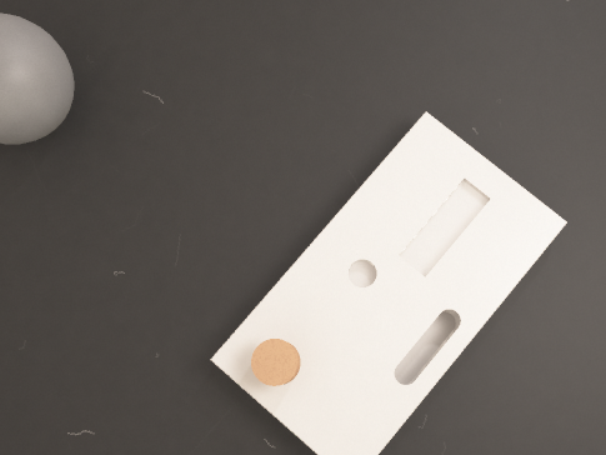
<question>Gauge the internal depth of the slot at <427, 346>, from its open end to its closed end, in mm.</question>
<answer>16</answer>
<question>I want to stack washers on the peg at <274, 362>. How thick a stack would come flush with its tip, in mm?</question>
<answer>16</answer>
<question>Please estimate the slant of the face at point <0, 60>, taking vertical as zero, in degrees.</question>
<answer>66</answer>
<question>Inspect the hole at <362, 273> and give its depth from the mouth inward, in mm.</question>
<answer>6</answer>
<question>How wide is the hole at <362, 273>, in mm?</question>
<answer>15</answer>
